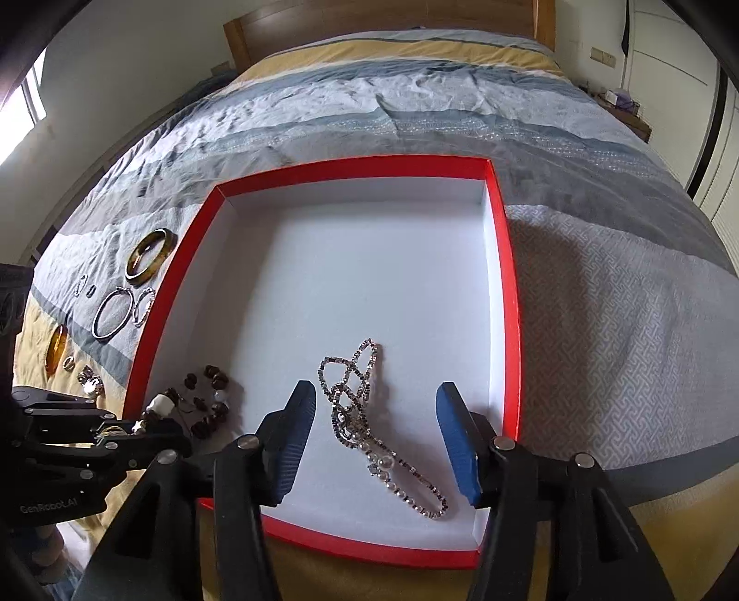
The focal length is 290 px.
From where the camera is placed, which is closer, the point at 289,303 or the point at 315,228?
the point at 289,303

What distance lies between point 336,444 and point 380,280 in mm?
96

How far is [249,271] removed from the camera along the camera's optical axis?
0.625ft

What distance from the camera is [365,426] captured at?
127 millimetres

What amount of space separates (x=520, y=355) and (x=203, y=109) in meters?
1.382

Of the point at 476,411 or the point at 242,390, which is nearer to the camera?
the point at 476,411

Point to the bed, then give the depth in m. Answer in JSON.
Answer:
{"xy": [601, 286], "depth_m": 0.141}

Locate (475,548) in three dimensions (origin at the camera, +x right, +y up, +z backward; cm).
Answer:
(4.4, -10.3, -8.9)

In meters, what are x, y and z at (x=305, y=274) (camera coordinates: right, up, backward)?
(-0.046, 0.026, -0.181)

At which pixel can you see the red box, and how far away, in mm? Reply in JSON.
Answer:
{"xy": [504, 297], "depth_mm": 123}

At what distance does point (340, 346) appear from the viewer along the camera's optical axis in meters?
0.151

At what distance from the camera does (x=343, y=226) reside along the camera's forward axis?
197mm

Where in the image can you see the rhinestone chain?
(359, 415)

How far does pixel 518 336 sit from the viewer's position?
3.96 inches

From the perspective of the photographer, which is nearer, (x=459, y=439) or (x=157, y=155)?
(x=459, y=439)

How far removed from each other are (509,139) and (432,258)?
0.232 metres

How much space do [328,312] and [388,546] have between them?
12.8 centimetres

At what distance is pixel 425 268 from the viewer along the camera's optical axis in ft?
0.547

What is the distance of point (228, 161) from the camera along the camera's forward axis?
1.091 feet

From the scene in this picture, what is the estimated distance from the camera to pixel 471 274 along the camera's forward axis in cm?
15.9
